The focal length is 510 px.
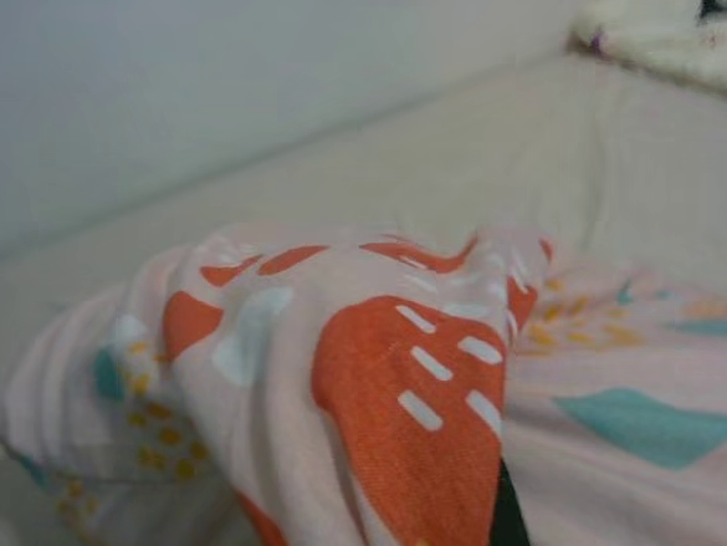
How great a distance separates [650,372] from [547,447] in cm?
3.9

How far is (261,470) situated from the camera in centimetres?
7.6

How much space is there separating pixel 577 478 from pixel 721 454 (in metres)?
0.03

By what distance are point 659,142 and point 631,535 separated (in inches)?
31.91

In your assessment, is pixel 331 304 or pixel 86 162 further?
pixel 86 162

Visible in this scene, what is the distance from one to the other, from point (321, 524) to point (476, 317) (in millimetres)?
49

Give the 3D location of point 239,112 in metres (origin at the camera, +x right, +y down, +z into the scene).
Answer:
(-0.180, -0.232, 0.737)

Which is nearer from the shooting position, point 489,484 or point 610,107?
point 489,484

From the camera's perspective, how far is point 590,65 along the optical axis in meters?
0.99

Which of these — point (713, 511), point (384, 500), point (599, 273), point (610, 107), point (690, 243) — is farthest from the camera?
point (610, 107)

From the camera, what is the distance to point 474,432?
7.3 cm

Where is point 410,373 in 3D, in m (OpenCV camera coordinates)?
(0.008, 0.016, 0.082)

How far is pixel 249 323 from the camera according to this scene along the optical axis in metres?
0.11

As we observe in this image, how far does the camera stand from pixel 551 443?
98 mm

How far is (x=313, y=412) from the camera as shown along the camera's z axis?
0.263 feet

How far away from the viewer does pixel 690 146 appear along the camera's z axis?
73.8 cm

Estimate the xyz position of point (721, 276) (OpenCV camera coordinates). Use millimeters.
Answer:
(382, 4, 542)

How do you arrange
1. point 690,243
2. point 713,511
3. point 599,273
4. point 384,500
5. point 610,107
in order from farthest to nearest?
point 610,107, point 690,243, point 599,273, point 713,511, point 384,500

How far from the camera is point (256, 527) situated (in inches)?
2.88

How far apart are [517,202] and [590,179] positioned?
0.380 feet

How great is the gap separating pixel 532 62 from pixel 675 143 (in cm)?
33.5

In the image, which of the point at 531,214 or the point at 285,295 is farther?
the point at 531,214

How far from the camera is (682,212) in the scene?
24.66 inches
